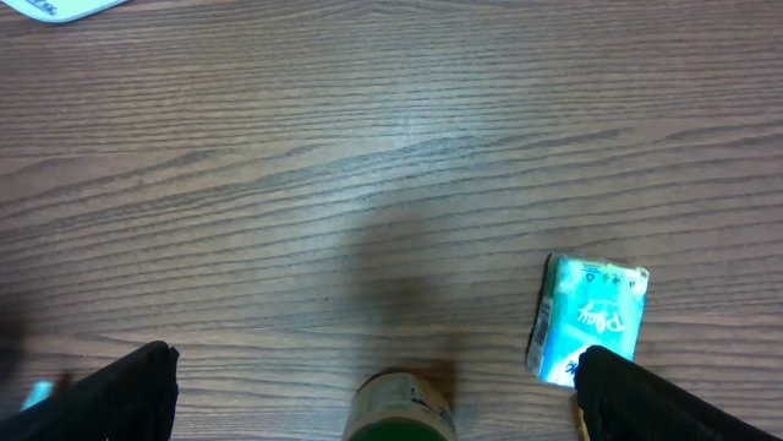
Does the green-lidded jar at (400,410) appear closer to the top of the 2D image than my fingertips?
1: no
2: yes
1
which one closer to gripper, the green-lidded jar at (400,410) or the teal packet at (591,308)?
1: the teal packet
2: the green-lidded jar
2
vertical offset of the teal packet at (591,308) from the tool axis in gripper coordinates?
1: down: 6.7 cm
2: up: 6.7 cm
1
